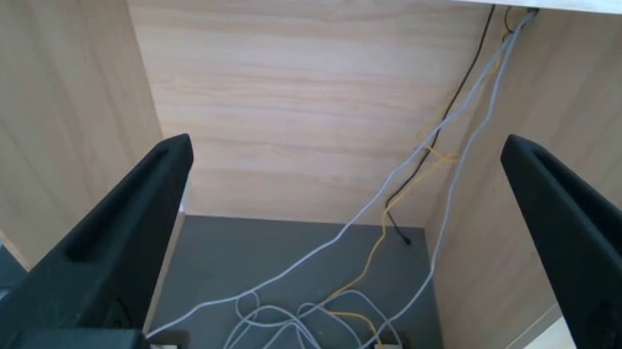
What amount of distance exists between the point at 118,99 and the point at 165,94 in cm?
16.1

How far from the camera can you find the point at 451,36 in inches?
31.44

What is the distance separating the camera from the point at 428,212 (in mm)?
1185

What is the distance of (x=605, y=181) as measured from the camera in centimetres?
53.5

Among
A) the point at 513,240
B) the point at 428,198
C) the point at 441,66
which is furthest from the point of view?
the point at 428,198

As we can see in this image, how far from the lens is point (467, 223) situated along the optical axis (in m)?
0.938

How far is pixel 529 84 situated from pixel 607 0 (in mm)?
531

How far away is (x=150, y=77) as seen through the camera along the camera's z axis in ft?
2.930

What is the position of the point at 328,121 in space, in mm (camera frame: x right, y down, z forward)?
(46, -124, 970)

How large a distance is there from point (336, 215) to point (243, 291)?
34.1 centimetres

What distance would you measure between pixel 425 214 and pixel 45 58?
98.0 centimetres

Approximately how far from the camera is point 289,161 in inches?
42.16

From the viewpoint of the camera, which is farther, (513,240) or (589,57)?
(513,240)

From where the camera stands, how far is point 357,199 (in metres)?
1.179

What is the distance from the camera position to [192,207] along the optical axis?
123.4 centimetres

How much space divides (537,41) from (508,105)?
0.422 ft

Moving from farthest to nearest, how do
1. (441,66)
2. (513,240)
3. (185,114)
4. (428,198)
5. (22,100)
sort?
1. (428,198)
2. (185,114)
3. (441,66)
4. (513,240)
5. (22,100)

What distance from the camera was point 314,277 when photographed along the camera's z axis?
1144 mm

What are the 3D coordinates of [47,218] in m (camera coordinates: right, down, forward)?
(-0.380, 0.064, 0.609)

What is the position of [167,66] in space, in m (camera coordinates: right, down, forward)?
(-0.299, -0.228, 0.871)

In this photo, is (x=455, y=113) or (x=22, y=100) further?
(x=455, y=113)

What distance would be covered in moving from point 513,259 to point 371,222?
1.736 ft

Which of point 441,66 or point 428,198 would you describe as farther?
point 428,198
